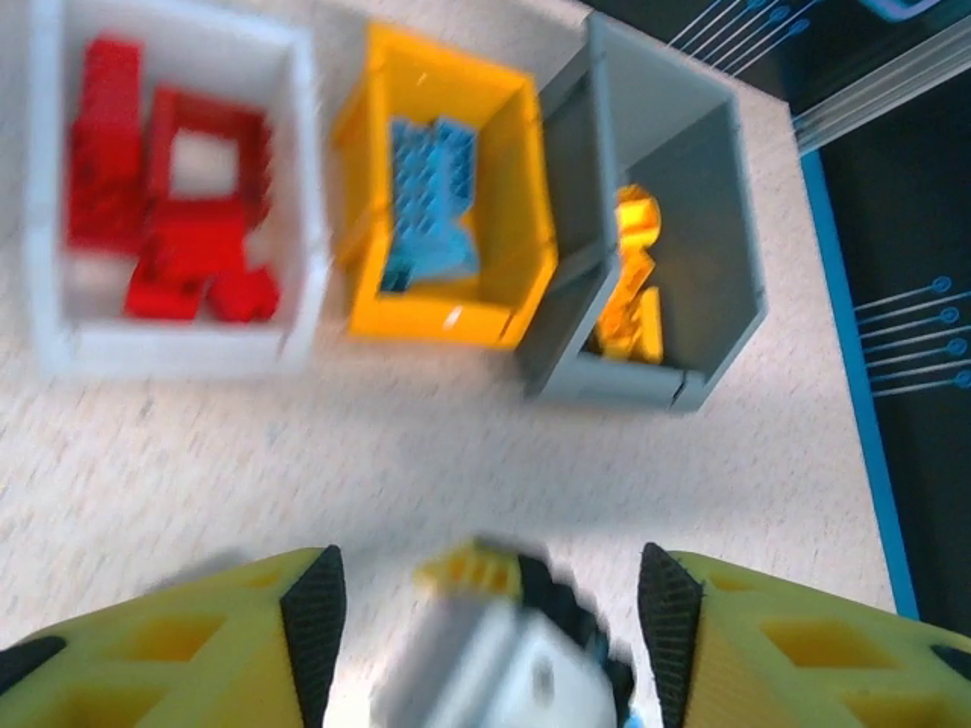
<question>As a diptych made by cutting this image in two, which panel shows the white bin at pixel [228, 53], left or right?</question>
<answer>Left</answer>
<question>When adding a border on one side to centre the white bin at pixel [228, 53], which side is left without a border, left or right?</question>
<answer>Right</answer>
